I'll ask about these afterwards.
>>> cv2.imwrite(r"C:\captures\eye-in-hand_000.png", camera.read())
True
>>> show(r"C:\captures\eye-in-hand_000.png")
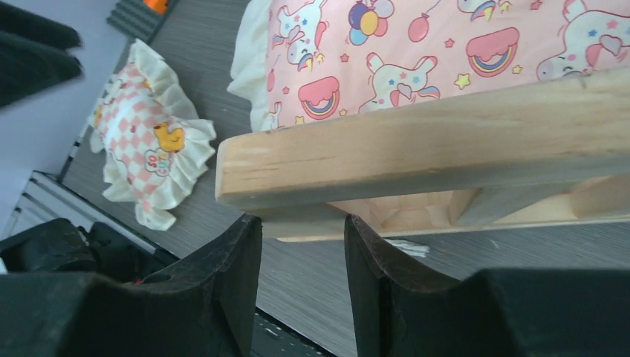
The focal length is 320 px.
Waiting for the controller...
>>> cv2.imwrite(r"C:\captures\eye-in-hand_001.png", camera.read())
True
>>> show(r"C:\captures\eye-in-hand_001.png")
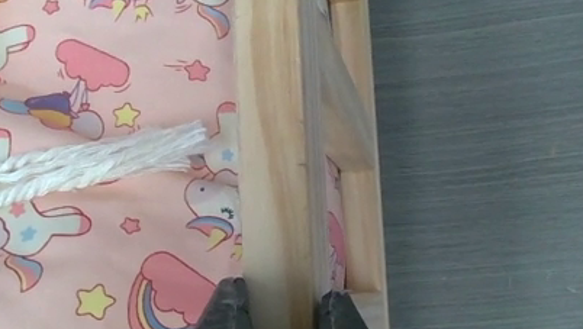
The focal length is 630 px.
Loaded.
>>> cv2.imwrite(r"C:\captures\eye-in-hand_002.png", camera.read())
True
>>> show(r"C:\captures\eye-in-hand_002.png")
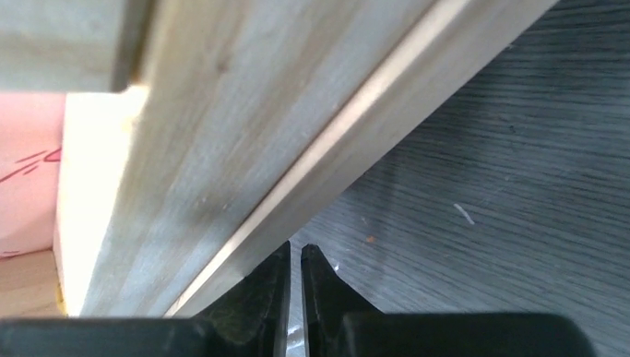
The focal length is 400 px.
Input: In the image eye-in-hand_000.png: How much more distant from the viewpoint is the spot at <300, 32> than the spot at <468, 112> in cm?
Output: 18.4 centimetres.
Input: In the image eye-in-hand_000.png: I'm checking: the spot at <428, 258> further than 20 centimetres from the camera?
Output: Yes.
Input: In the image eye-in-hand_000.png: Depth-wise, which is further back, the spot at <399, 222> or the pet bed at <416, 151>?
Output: The spot at <399, 222>.
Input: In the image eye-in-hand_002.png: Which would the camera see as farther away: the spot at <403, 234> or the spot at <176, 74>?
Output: The spot at <403, 234>.
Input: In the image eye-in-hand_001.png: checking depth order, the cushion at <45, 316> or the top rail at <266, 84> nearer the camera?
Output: The top rail.
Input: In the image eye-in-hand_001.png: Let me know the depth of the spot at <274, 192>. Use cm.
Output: 13.9 centimetres.
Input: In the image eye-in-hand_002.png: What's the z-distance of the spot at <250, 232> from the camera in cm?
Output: 7.5 centimetres.
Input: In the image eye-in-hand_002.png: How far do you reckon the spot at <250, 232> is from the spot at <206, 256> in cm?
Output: 1.2 centimetres.
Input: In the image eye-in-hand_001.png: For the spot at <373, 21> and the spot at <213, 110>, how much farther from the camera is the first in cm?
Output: 21.8 centimetres.
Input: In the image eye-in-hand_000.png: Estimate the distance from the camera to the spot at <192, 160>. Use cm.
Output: 42.3 centimetres.
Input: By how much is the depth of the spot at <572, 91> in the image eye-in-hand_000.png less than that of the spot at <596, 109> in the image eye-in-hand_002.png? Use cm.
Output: 4.9 centimetres.
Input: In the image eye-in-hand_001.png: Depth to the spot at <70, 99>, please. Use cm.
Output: 23.5 centimetres.
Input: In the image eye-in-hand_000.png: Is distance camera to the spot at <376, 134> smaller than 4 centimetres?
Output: No.
